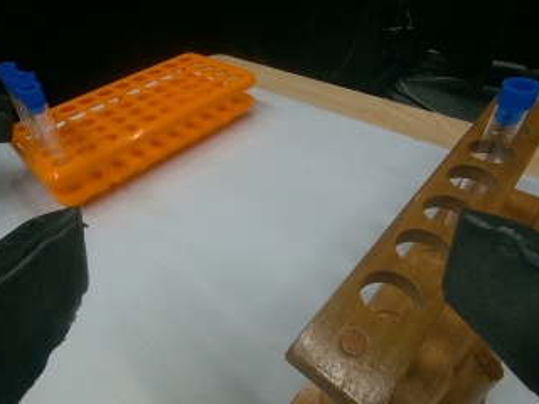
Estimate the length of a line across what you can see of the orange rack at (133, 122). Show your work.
True size ≈ 24.1 cm
Opposite edges: (32, 171), (248, 72)
Apparent size = √((248 − 32)² + (171 − 72)²) = 238 px
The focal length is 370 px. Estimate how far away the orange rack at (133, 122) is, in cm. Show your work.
Depth = focal length × true size / apparent size = 370 × 24.1 / 238 = 37.5 cm
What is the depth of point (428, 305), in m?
0.14
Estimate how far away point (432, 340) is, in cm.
19.7
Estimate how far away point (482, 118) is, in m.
0.23
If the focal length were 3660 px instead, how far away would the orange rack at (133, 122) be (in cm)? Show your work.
Depth = focal length × true size / apparent size = 3660 × 24.1 / 238 = 370.6 cm
